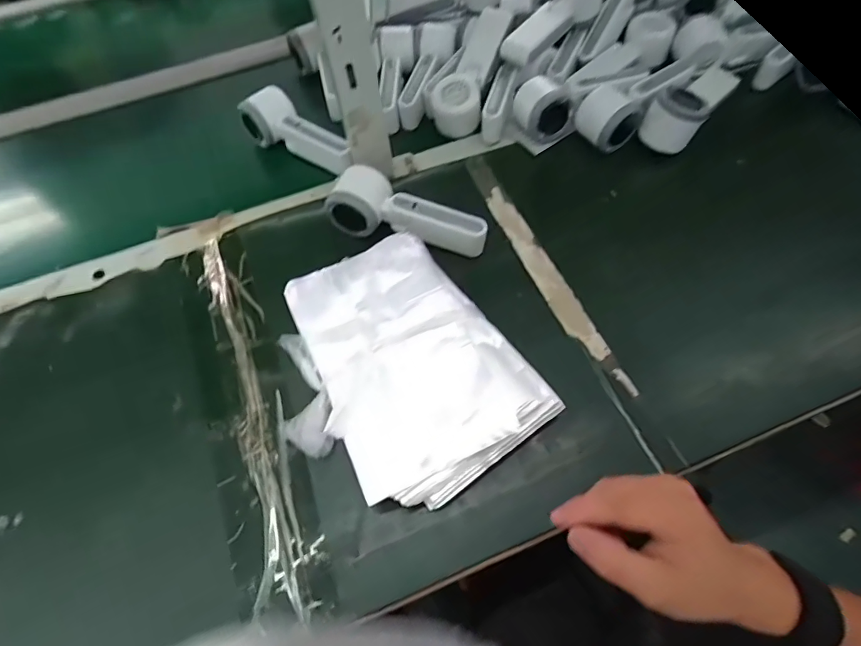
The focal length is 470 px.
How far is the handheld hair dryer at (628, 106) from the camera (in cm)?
56.2
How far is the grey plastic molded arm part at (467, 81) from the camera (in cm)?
58.1
